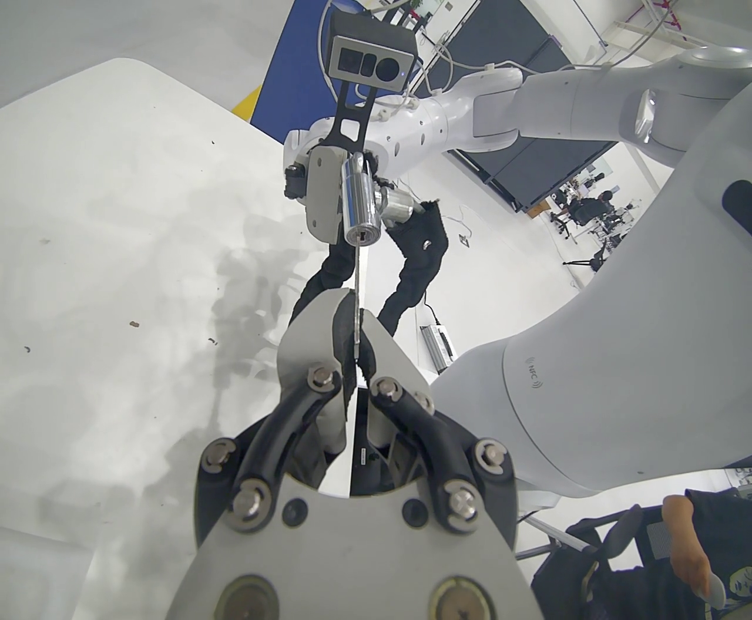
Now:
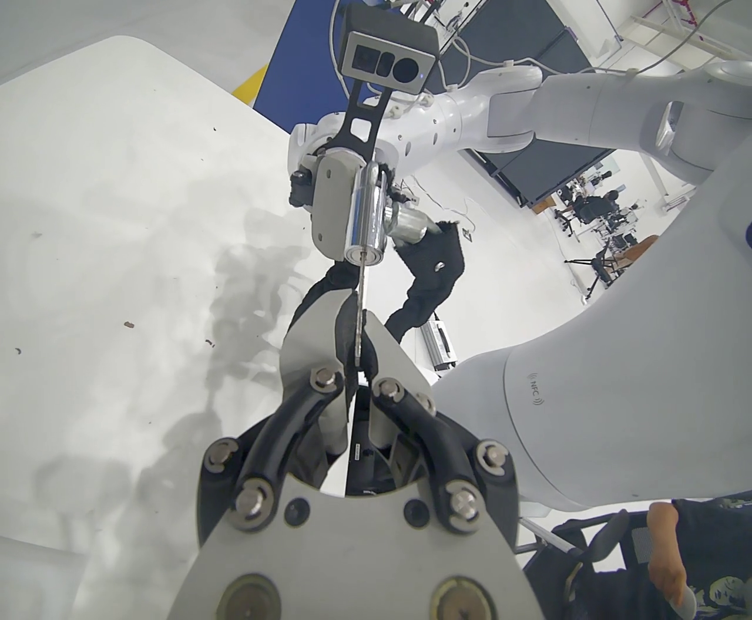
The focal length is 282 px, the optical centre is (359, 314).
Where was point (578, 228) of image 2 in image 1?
[574, 230]
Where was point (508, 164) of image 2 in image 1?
[501, 171]
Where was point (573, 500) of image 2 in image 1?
[581, 484]
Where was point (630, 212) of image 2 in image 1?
[626, 212]
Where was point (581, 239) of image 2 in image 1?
[578, 241]
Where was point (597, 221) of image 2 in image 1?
[593, 223]
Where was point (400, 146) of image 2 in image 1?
[389, 147]
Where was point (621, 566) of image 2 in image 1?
[638, 563]
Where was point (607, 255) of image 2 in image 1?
[605, 255]
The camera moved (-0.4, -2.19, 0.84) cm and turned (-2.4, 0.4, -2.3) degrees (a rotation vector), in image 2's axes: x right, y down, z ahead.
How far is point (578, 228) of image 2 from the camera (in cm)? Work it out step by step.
Same point in image 1: (574, 230)
Lens distortion: too large to triangulate
Estimated depth ≈ 490.9 cm
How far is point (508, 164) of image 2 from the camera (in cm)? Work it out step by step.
Same point in image 1: (501, 171)
Lens distortion: small
With the camera's turn undone = (501, 171) rotated by (2.4, -0.4, 2.3) degrees = (508, 162)
Shift in y = 162 - 164 = -2 px, too small to triangulate
Estimated depth ≈ 377.5 cm
